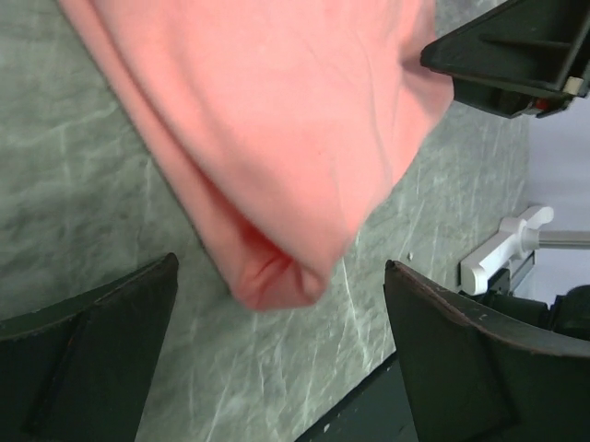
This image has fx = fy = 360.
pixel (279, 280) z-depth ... 16.3 centimeters
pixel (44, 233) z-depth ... 12.0 centimeters
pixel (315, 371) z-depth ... 22.7 centimeters
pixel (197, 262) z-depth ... 16.2 centimeters
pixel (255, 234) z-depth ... 16.9 centimeters
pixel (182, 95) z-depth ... 13.0 centimeters
